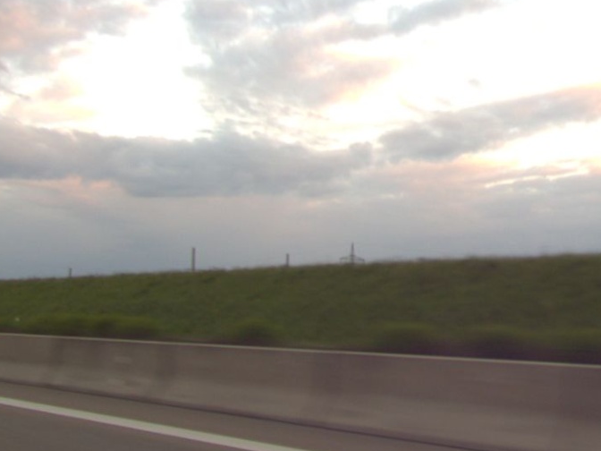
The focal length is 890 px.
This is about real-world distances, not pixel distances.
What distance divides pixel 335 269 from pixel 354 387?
143 ft

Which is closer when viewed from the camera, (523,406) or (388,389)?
(523,406)

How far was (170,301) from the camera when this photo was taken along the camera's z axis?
62.1 m

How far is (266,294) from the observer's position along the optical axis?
54.2 m

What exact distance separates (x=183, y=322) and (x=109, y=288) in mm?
18772

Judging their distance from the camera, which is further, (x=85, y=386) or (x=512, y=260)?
(x=512, y=260)

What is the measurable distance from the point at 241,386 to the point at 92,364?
4121mm

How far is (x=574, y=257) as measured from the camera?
3911 cm

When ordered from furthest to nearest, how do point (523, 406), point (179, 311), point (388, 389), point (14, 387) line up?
point (179, 311), point (14, 387), point (388, 389), point (523, 406)

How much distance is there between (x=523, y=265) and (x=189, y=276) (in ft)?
101

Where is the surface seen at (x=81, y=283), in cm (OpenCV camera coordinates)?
(-1786, 484, 8026)

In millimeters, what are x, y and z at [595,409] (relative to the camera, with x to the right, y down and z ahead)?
(2474, 1508, 7176)

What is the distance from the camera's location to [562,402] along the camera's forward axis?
24.5 ft

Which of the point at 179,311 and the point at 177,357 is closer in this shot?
the point at 177,357

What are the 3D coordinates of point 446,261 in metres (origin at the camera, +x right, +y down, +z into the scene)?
(7.67, 1.81, 46.44)

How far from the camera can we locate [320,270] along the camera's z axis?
177 ft

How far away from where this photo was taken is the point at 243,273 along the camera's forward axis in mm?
60673

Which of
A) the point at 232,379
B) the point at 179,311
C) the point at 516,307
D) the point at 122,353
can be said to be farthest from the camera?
the point at 179,311

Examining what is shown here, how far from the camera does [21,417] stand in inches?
495

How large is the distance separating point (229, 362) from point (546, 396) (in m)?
5.02

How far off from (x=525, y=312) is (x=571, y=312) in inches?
84.7

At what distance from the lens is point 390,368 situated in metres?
9.27

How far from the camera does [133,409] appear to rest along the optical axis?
41.3 feet
